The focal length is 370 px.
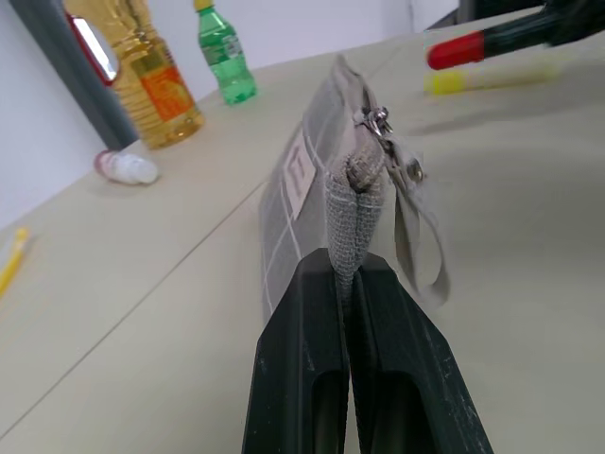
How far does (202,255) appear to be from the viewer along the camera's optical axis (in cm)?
26.7

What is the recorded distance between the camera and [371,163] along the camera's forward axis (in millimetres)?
74

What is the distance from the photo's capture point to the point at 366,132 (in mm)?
80

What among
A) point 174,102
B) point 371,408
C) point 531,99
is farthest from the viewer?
point 174,102

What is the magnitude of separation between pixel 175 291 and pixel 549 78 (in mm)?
339

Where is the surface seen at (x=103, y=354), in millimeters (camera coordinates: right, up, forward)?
(-117, -74, 218)

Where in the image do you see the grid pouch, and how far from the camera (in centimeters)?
(312, 181), 16.5 centimeters

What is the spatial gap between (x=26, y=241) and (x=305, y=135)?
38.9cm

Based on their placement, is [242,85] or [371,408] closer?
[371,408]

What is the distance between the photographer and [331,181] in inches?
2.86

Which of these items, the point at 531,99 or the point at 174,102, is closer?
the point at 531,99

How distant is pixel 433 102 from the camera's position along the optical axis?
1.127 ft

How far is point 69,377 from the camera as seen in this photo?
0.693 ft

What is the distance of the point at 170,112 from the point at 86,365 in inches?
14.71

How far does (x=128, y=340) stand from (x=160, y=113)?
36.1 centimetres

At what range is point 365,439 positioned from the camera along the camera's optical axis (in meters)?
0.068

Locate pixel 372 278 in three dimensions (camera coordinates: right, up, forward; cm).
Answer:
(1.4, -1.0, 7.3)

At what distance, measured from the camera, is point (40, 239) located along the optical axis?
399mm
